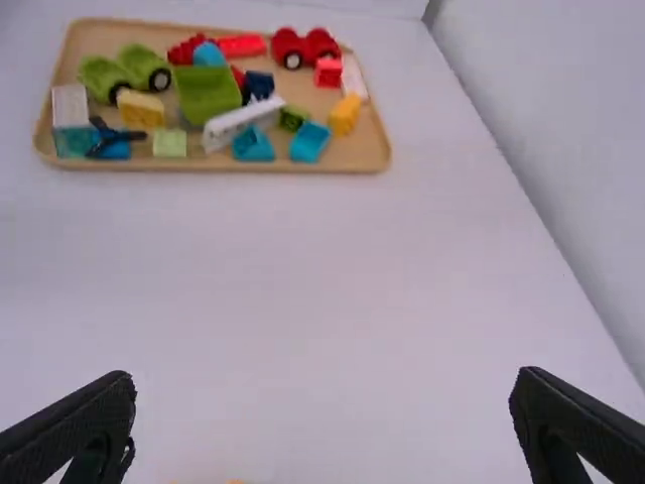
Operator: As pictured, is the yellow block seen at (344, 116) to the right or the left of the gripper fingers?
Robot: Right
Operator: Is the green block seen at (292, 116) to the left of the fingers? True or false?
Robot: True
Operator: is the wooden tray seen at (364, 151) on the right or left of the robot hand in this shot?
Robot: Right
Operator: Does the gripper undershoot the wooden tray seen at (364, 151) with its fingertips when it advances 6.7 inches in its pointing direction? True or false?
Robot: True
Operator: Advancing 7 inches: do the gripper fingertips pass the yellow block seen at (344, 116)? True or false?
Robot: False
